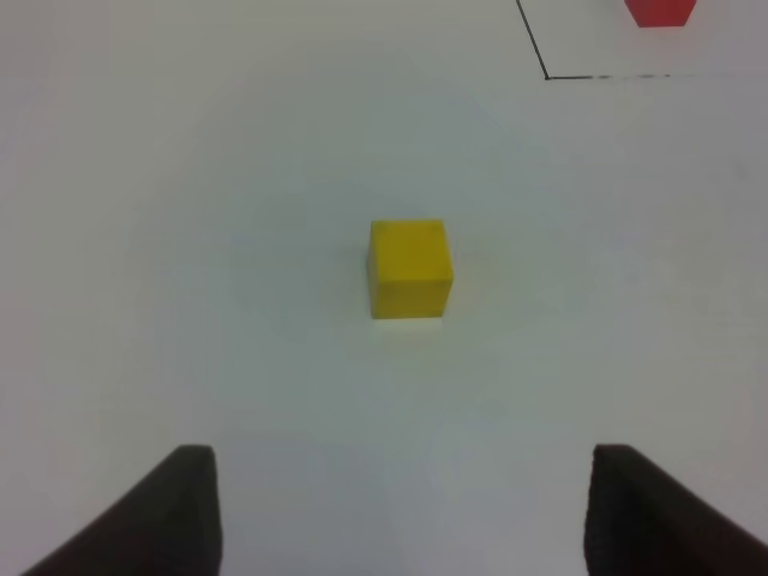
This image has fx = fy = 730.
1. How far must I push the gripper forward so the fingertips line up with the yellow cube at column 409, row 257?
0.25 metres along the approach axis.
